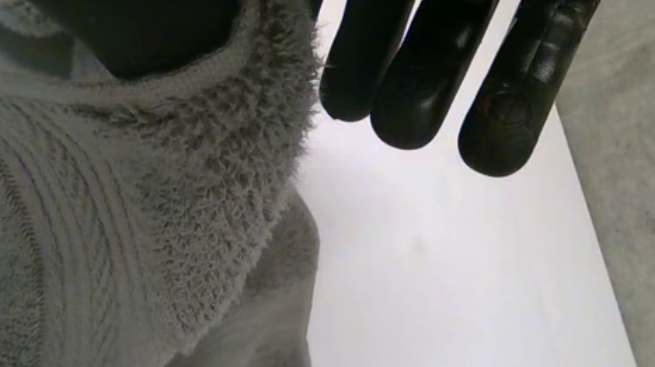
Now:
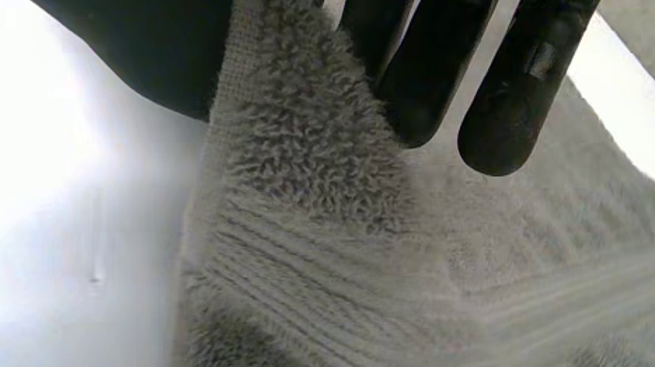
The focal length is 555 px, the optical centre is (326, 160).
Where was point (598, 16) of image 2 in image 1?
hidden
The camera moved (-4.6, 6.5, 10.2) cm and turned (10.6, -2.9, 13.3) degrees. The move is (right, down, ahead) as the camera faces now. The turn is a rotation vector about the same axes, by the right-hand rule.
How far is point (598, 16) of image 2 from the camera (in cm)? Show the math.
In image 1: hidden, so can't triangulate
Depth ≈ 64.4 cm
